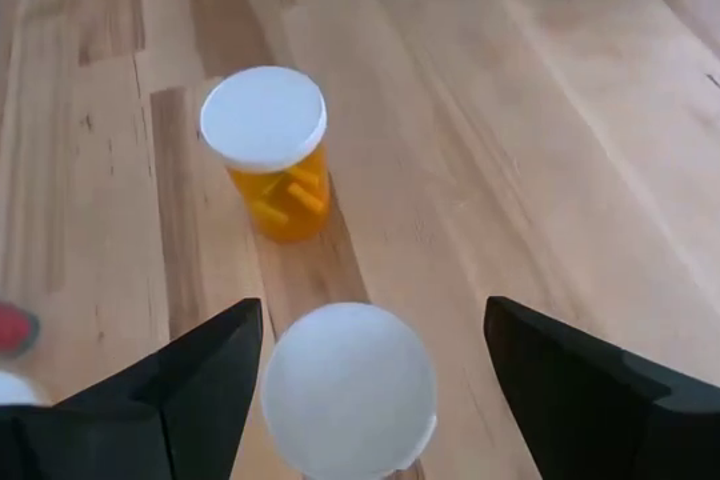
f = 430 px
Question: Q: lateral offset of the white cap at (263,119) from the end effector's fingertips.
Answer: 1.5 inches to the left.

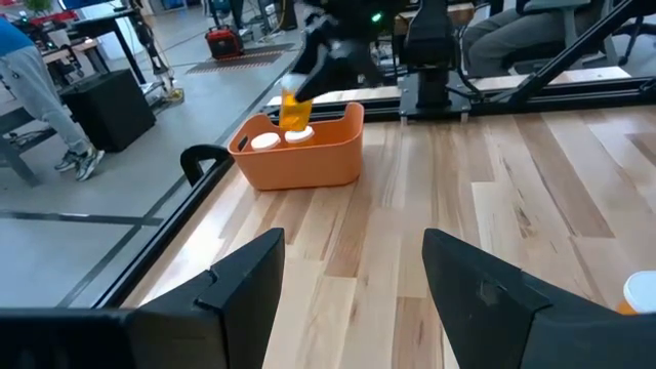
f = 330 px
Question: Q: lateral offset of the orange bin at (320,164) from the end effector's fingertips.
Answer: 1.0 inches to the left.

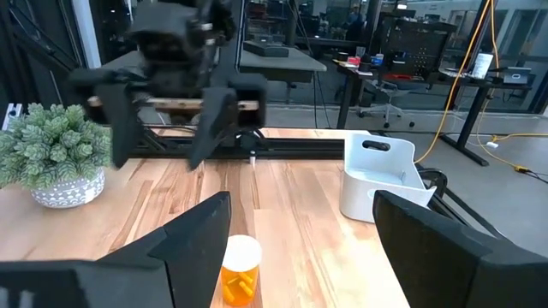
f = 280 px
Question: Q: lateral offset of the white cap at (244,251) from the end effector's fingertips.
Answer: 1.9 inches to the left.

